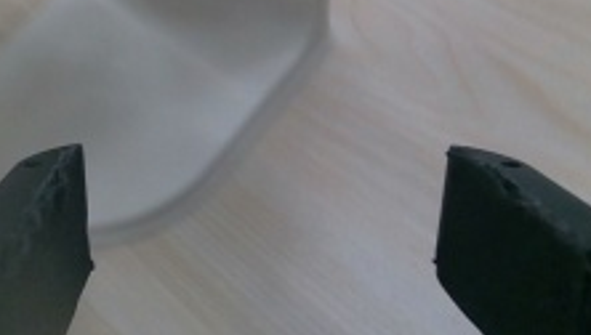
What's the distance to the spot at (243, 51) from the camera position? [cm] Approx. 20.6 cm
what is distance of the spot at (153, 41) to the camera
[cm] Approx. 21.2 cm
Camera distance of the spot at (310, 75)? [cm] Approx. 21.1 cm
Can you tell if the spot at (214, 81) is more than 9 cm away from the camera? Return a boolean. True
